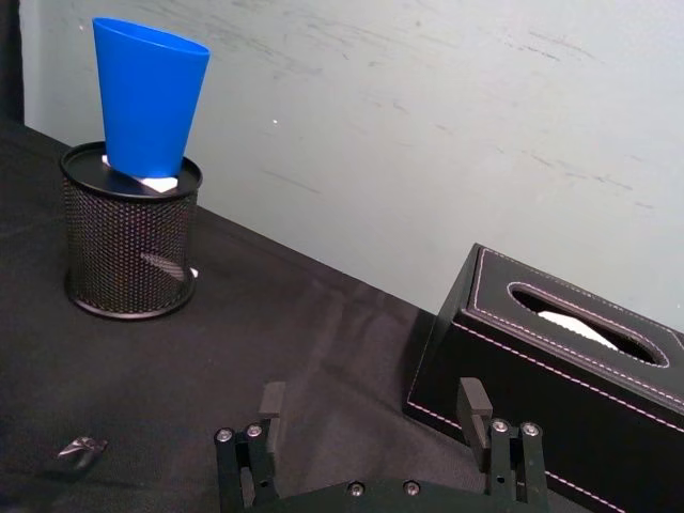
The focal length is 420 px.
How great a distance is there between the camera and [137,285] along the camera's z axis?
279 mm

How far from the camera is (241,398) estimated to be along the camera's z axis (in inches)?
10.39

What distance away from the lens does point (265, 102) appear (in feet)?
2.324

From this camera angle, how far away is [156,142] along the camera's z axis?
0.252 m

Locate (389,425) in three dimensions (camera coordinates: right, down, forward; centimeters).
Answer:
(3.2, 11.3, 28.1)

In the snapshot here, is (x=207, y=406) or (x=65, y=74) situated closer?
(x=207, y=406)

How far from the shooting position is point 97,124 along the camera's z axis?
834mm

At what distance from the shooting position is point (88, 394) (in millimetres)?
234

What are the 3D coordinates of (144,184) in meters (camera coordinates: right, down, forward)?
(-0.123, -0.046, 0.262)

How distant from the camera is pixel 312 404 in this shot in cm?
27.7

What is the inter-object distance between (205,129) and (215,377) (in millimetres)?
605

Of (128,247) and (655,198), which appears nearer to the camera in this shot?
(128,247)

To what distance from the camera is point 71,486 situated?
19.3cm

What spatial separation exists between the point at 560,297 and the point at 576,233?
1.241 feet

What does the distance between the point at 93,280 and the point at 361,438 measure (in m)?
0.202

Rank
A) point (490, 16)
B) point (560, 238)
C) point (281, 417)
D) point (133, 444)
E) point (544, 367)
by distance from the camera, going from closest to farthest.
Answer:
point (281, 417), point (133, 444), point (544, 367), point (490, 16), point (560, 238)

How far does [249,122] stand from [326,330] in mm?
508
